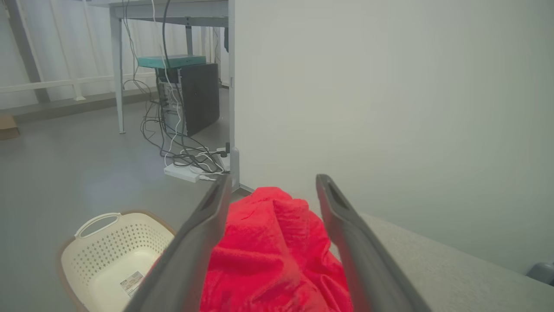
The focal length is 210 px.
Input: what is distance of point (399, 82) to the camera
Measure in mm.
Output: 485
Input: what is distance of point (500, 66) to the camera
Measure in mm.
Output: 387
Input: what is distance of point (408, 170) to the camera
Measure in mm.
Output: 544
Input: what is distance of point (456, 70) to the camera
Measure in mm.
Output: 424
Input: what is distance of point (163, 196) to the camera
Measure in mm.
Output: 923
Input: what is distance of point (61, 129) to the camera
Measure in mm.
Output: 1371
